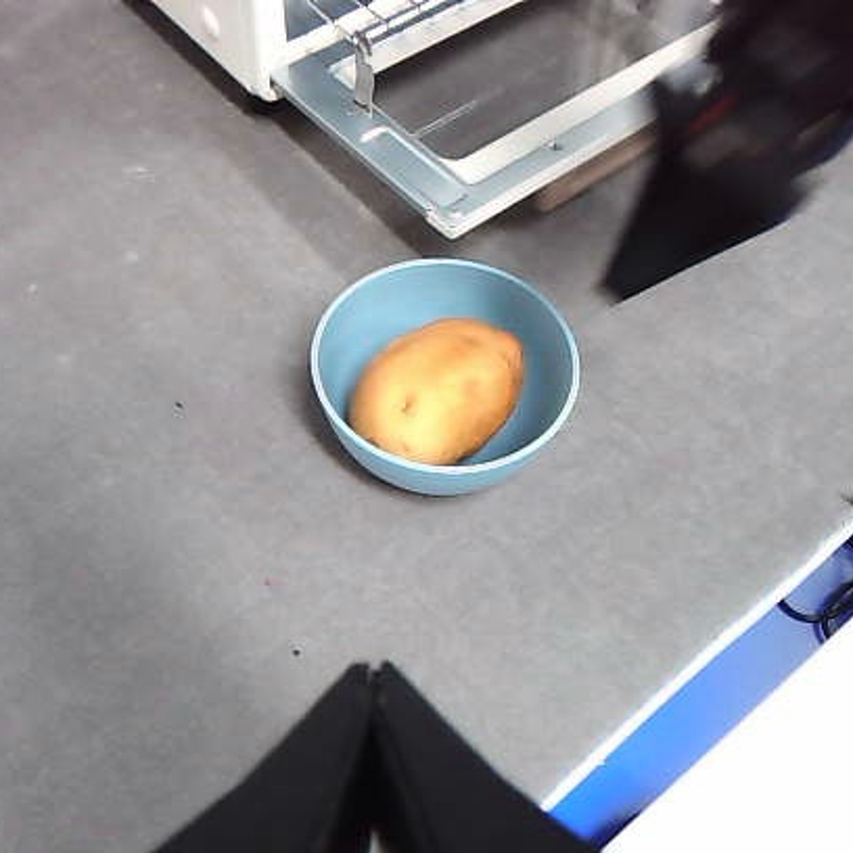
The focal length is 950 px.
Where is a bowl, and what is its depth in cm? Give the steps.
Location: (444, 477)
Edges: (333, 438), (553, 306)
Size in pixels = √((553 - 333)² + (438 - 306)²) = 257 px
Actual size ≈ 12.0 cm
Depth = focal length · actual size / size in pixels = 950 · 12.0 / 257 = 44.4 cm
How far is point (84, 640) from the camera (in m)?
0.42
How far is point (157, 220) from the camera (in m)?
0.54
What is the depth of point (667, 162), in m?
0.36
